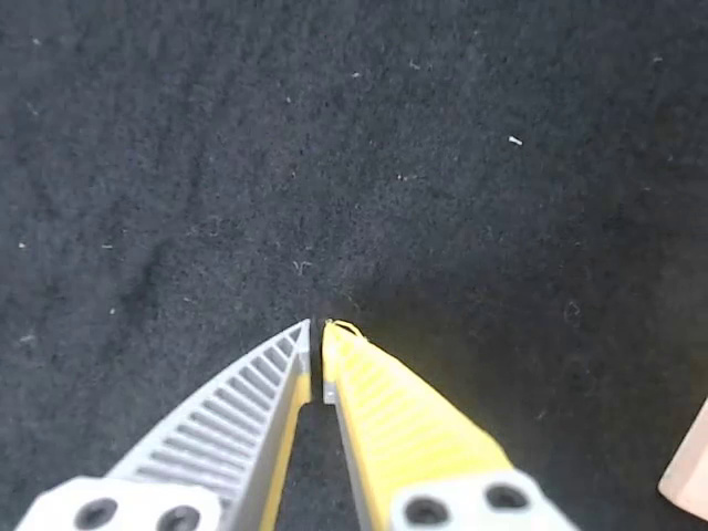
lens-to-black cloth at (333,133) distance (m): 0.142
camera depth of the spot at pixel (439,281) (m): 0.144
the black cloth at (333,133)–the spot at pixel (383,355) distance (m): 0.064
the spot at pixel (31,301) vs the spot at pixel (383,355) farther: spot at pixel (31,301)
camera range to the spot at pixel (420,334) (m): 0.146
